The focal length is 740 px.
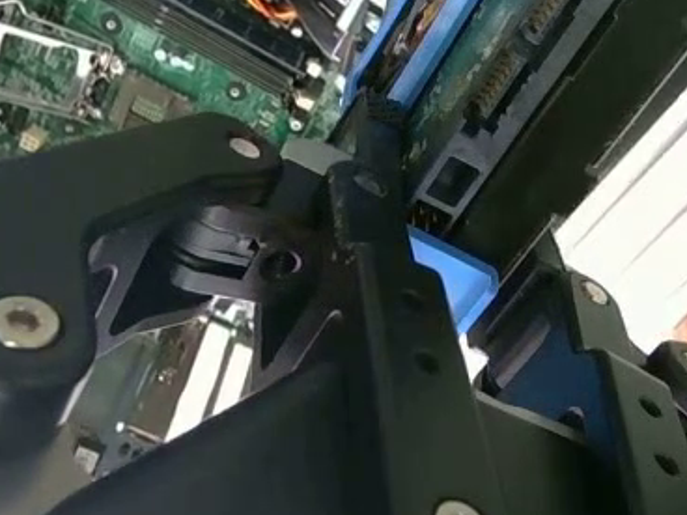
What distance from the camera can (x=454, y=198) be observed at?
13.1cm

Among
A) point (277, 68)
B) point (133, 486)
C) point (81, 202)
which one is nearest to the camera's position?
point (133, 486)

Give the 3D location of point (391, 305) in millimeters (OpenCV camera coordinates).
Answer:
(6, 6, 90)

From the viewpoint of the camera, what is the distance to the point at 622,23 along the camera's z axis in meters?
0.109

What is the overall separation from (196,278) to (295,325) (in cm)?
1.6

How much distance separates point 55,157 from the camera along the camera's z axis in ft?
0.303

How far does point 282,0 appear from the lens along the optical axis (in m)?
0.356

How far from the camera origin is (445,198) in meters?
0.132

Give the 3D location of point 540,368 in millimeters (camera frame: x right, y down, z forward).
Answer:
(32, 18, 118)

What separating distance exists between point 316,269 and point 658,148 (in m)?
0.378

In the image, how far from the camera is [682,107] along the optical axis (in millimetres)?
412

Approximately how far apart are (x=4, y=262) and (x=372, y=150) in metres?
0.078

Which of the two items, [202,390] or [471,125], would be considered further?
[202,390]

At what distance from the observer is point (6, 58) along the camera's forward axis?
1.385 ft

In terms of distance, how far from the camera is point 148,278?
0.343 feet

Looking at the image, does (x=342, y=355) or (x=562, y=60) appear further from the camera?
(x=562, y=60)

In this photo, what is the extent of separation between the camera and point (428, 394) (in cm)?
8.0

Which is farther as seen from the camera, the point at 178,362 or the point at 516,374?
the point at 178,362

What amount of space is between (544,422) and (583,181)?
0.155 feet

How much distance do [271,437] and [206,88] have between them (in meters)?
0.369

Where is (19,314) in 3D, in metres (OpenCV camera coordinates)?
(-0.030, 0.005, 0.072)

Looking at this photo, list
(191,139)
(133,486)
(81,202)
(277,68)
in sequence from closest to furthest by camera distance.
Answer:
1. (133,486)
2. (81,202)
3. (191,139)
4. (277,68)

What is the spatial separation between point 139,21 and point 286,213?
32.4 centimetres
